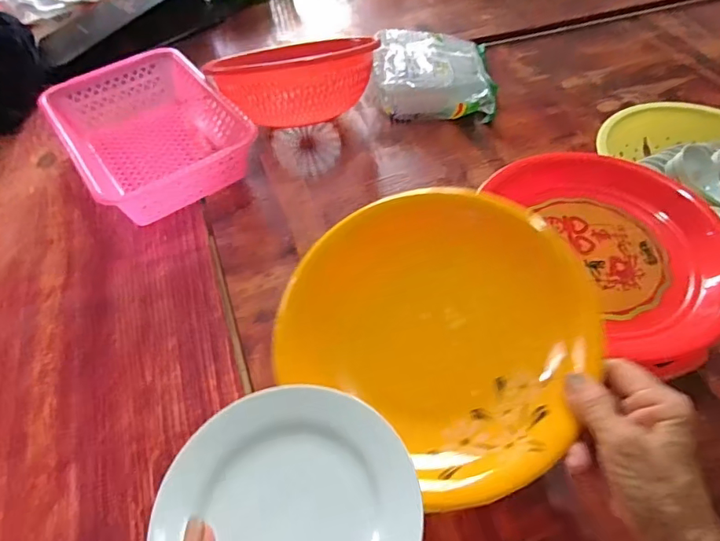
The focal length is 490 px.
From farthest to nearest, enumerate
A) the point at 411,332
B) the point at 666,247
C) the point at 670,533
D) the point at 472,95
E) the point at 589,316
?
the point at 472,95 > the point at 666,247 > the point at 411,332 > the point at 589,316 > the point at 670,533

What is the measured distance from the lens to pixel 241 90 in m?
0.72

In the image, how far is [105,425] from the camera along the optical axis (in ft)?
1.58

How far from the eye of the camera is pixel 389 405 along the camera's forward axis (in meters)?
0.39

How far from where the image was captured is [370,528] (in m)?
0.27

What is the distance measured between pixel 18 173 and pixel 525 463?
2.575 feet

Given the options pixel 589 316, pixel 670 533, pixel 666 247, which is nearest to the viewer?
pixel 670 533

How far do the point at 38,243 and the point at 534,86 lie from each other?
0.80 m

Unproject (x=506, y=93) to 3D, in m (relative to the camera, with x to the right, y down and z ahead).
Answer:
(0.246, -0.297, 0.817)

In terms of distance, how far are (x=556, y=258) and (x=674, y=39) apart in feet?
2.66

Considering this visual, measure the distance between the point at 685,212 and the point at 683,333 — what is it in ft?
0.50

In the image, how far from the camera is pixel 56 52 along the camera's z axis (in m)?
0.85

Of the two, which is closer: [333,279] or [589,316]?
[589,316]

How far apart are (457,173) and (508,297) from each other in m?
0.35

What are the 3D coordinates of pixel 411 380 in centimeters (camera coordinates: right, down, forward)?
(4.2, 8.9, 39.5)

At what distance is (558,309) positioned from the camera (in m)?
0.37

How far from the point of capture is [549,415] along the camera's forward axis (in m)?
0.34

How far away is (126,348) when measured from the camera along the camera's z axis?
0.53 metres

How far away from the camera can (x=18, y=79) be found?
0.78 m

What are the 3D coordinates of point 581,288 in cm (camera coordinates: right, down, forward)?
(16.3, 1.3, 35.9)

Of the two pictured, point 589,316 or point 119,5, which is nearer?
point 589,316

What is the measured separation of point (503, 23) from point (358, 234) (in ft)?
2.40

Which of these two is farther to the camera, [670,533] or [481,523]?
[481,523]
